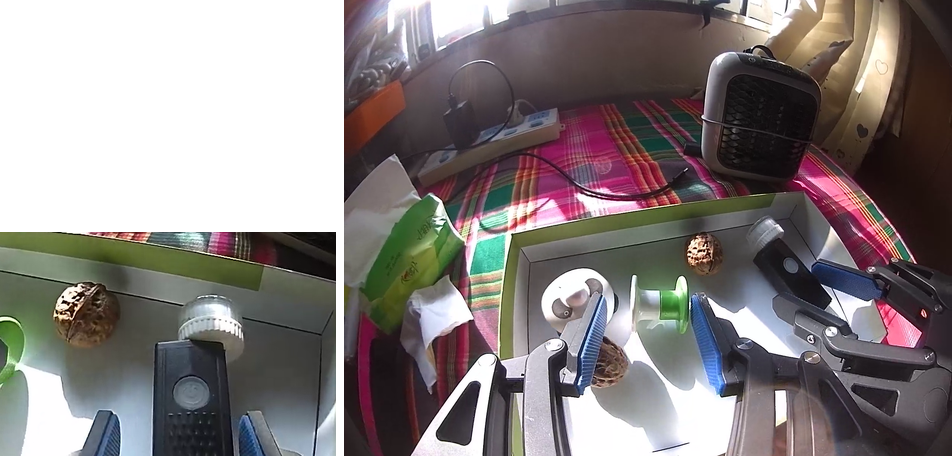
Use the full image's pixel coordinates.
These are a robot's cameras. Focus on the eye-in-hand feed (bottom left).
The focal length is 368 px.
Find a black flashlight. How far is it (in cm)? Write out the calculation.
Pixel: (194, 430)
Edge pixels: (152, 426), (231, 424)
Apparent size = √((231 - 152)² + (426 - 424)²) = 79 px
True size ≈ 2.6 cm
Depth = focal length · true size / apparent size = 368 · 2.6 / 79 = 12.1 cm
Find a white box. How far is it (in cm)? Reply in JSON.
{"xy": [331, 382], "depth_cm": 13.5}
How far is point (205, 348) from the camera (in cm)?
13.7
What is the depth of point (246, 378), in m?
0.154
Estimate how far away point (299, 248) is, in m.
0.195
